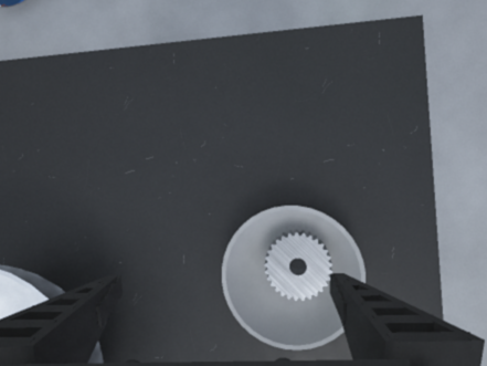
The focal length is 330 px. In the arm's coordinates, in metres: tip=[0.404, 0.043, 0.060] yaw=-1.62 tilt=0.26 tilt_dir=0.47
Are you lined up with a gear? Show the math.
Gear: pixel (303, 276)
Where the gripper would land: (257, 234)
Offset right in the image ≈ 0.032 m
Offset up in the image ≈ -0.026 m
Image right, in the arm's axes = (cos(yaw), sin(yaw)) = (cos(-1.62), sin(-1.62)) = (-0.049, -0.999)
Image up, in the arm's axes = (-sin(yaw), cos(yaw)) = (0.999, -0.049)
Move = offset right · image right + offset up · image up = 0.032 · (-0.049, -0.999) + (-0.026) · (0.999, -0.049) = (-0.028, -0.031) m
New position = tip + move = (0.404, 0.043) + (-0.028, -0.031) = (0.376, 0.012) m
Distance to move = √((-0.028)² + (-0.031)²) = 0.042 m
Lined up (within 0.02 m)? 0.042 ≥ 0.02, so no
